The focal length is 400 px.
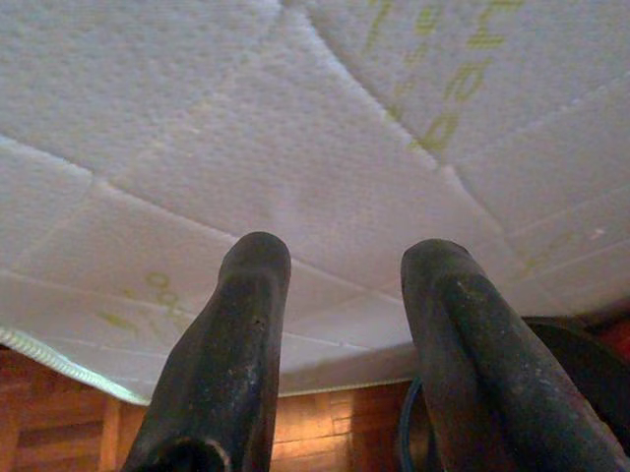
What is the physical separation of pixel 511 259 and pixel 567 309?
224 millimetres

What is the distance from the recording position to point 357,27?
0.118 metres

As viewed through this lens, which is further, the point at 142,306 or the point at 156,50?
the point at 142,306

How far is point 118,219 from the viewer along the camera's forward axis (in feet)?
0.606

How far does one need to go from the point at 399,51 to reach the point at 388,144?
0.142 ft

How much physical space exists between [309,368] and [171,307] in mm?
284

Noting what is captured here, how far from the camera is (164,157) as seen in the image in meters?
0.154

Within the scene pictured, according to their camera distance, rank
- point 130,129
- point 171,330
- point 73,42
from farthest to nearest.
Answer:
point 171,330 > point 130,129 > point 73,42

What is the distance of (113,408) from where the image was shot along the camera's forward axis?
639 millimetres

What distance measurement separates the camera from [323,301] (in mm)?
314

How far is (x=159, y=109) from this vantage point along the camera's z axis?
13.4 cm

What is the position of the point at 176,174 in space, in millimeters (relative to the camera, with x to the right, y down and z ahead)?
(-57, -28, 163)

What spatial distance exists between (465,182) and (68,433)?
0.701 m

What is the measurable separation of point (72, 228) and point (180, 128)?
0.086 meters

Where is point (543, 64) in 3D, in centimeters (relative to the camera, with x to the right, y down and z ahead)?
(8.1, -6.4, 14.1)

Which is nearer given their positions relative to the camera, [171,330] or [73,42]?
[73,42]

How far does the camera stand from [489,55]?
5.28 inches

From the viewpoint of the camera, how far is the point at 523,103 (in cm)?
15.6

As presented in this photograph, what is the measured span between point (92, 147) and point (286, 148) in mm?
72

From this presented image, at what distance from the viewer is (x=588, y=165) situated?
201 mm

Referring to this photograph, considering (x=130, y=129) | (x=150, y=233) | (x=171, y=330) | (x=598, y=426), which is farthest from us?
(x=171, y=330)

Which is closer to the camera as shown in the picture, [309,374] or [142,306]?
[142,306]

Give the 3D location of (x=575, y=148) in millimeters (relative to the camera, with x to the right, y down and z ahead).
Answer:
(123, -44, 187)
